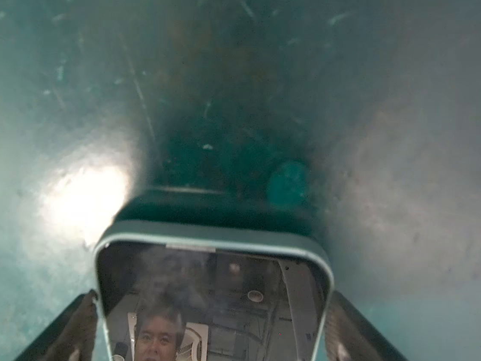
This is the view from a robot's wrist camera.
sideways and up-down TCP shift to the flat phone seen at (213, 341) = right 0.1in and down 0.5in
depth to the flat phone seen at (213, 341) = 3.8in
